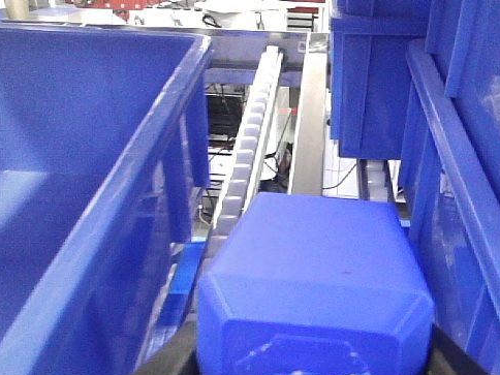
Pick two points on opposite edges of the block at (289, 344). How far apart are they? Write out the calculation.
Real size ≈ 4.5 cm
Edge pixels: (196, 342), (430, 349)
Size in the image = √((430 − 196)² + (349 − 342)²) = 234 px
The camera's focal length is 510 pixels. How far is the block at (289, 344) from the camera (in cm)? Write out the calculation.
Distance = focal length × real size ÷ size in the image = 510 × 4.5 ÷ 234 = 9.8 cm
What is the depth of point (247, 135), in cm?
72.6
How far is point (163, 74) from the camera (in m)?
0.54
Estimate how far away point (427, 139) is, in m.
0.46
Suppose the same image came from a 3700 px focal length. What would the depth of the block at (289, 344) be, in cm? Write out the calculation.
Distance = focal length × real size ÷ size in the image = 3700 × 4.5 ÷ 234 = 71.2 cm
